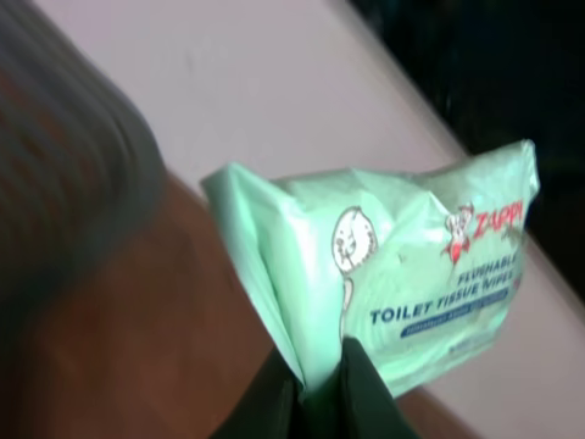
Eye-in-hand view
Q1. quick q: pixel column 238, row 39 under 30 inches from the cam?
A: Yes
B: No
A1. A

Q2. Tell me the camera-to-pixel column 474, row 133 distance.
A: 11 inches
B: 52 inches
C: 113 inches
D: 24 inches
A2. D

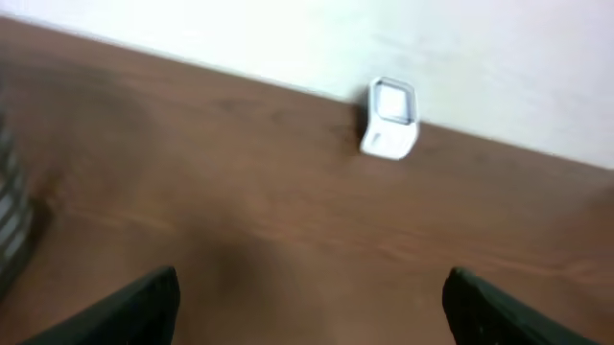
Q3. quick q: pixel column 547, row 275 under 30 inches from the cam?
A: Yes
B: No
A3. A

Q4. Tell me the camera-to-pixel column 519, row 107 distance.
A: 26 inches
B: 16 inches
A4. A

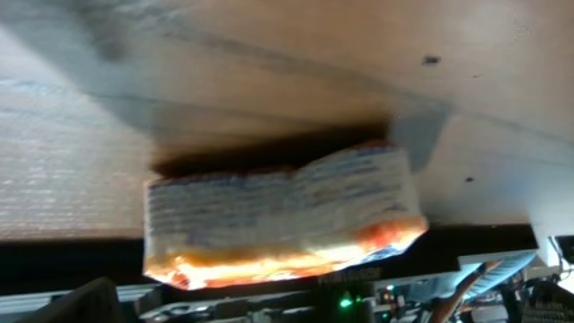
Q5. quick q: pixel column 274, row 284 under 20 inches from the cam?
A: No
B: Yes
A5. B

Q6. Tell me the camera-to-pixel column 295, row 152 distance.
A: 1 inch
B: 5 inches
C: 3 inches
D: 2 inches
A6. B

